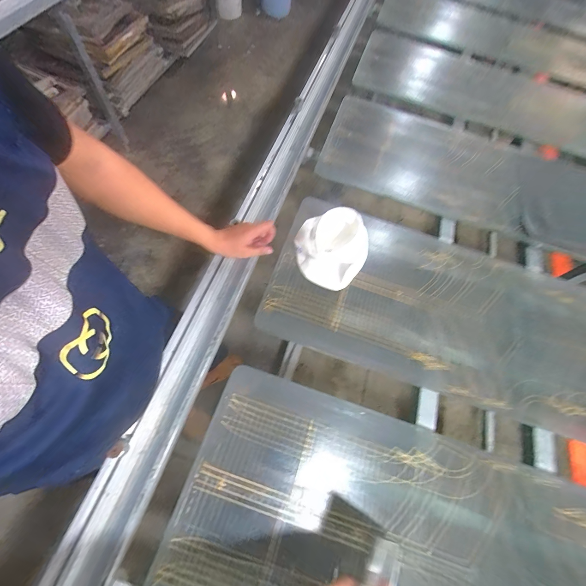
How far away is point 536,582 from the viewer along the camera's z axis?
1.499 feet

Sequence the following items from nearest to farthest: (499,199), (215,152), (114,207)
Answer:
(114,207) < (499,199) < (215,152)

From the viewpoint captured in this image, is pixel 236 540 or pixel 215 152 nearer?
pixel 236 540

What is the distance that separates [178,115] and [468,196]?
1848mm

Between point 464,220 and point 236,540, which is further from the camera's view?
point 464,220

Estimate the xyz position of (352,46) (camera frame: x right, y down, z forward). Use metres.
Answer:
(0.249, -1.037, 1.201)

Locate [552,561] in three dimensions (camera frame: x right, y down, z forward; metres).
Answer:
(0.426, 0.441, 0.468)

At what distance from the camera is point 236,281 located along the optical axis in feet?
2.087

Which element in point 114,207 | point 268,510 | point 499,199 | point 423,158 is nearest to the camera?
point 114,207

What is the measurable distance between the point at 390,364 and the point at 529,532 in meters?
0.346

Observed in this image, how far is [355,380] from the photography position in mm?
1237

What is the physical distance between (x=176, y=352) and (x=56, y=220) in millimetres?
379

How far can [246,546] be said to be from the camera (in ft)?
1.499

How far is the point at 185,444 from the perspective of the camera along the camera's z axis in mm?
1138

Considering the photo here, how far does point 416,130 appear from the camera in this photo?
3.054ft

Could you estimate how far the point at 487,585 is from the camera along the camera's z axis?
456 mm

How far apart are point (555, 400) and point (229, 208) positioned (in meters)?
1.716

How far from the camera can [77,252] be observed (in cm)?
25.5

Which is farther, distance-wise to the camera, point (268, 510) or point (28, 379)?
point (268, 510)

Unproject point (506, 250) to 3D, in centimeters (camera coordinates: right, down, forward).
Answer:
(64.6, -12.9, 86.3)

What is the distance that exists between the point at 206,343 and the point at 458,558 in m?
0.570

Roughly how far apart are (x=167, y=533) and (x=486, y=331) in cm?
72.5

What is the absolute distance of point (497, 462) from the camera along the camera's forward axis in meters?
0.535
